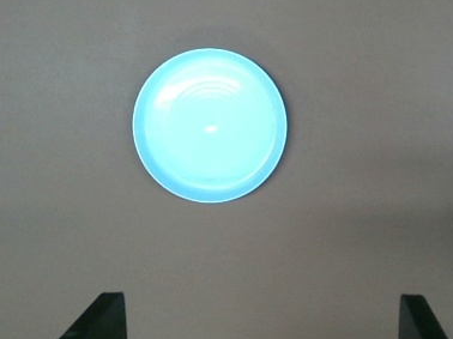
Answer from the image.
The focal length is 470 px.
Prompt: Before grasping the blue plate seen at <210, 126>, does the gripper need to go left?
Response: Yep.

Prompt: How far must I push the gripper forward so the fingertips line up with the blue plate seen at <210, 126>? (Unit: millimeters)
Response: 411 millimeters.

